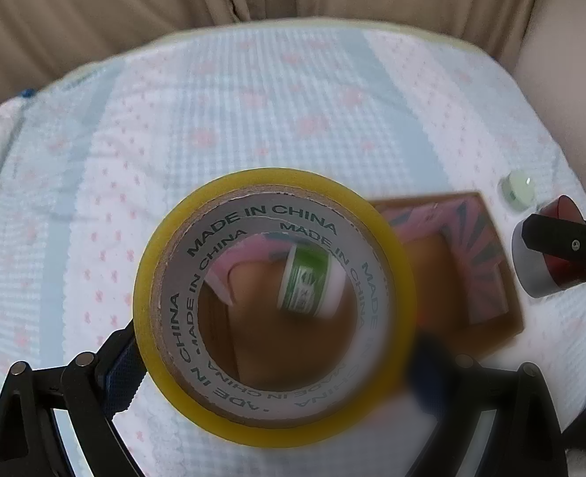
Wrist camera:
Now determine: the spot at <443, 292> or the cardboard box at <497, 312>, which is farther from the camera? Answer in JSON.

{"estimate": "spot at <443, 292>"}

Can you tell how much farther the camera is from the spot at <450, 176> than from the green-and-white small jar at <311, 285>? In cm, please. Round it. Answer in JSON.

{"estimate_cm": 13}

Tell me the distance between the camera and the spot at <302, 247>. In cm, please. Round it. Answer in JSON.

{"estimate_cm": 27}

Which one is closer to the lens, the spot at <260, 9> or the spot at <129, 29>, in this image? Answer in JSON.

{"estimate": "spot at <129, 29>"}

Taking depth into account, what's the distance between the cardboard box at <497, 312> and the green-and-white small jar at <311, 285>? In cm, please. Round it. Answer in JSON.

{"estimate_cm": 22}

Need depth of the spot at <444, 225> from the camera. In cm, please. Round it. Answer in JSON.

{"estimate_cm": 32}

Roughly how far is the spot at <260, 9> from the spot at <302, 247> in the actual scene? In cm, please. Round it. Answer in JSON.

{"estimate_cm": 79}

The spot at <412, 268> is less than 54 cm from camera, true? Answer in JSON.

{"estimate": true}

